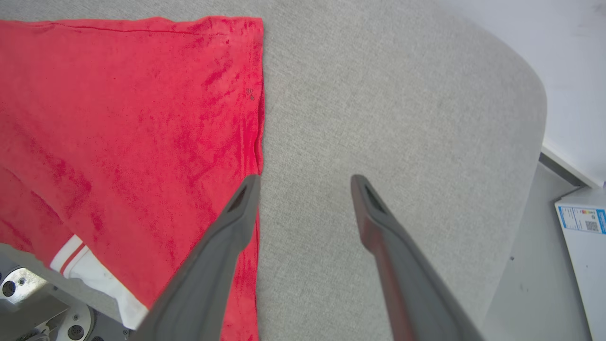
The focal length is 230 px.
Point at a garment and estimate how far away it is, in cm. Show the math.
Pixel: (133, 97)
Opposite edges: (132, 21), (132, 294)
Apparent span = 294 - 21 = 273 px
True span ≈ 26.6 cm
Distance = focal length * true span / apparent span = 230 * 26.6 / 273 = 22.4 cm
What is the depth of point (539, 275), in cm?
53.5
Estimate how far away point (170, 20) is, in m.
0.229
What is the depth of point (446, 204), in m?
0.254
